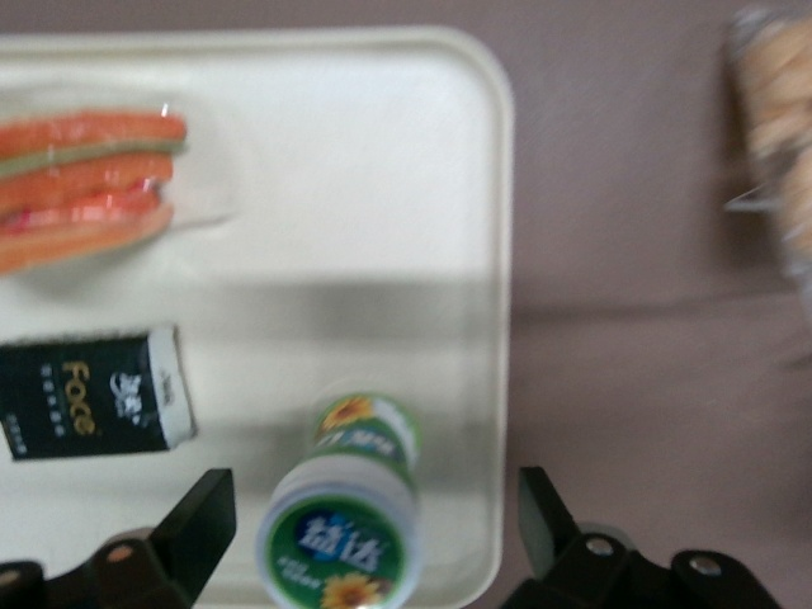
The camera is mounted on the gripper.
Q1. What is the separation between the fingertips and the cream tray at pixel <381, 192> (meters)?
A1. Around 0.12 meters

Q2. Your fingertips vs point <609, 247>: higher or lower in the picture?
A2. Lower

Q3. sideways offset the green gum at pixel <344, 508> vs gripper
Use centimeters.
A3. Left 1 centimeter

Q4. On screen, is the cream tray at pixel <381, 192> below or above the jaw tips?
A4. Above

